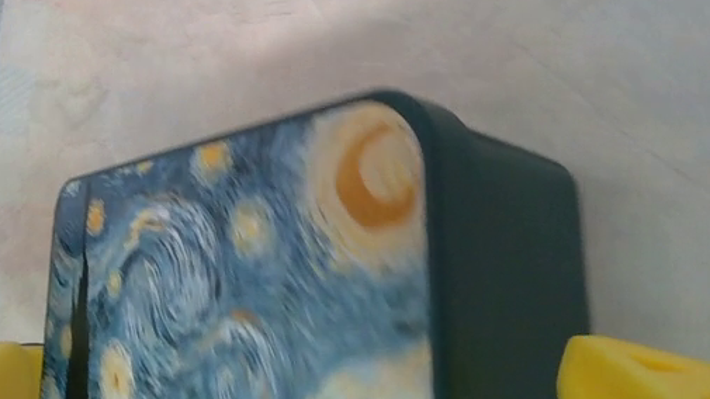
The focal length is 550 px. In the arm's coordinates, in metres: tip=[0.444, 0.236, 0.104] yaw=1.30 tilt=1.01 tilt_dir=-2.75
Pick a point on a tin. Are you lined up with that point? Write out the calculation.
Tin: pixel (305, 301)
Where the gripper would land if lowered straight down: (350, 363)
Offset right in the picture ≈ -0.011 m
Offset up in the picture ≈ 0.011 m
Picture right, in the arm's axes = (cos(yaw), sin(yaw)) = (cos(1.30), sin(1.30)) = (0.267, 0.964)
Picture up, in the arm's axes = (-sin(yaw), cos(yaw)) = (-0.964, 0.267)
Move = offset right · picture right + offset up · picture up = -0.011 · (0.267, 0.964) + 0.011 · (-0.964, 0.267) = (-0.014, -0.008) m
Goal = tip + move = (0.444, 0.236) + (-0.014, -0.008) = (0.430, 0.228) m
Length of the move = √((-0.014)² + (-0.008)²) = 0.016 m
Lined up (within 0.02 m)? 0.016 < 0.02, so yes
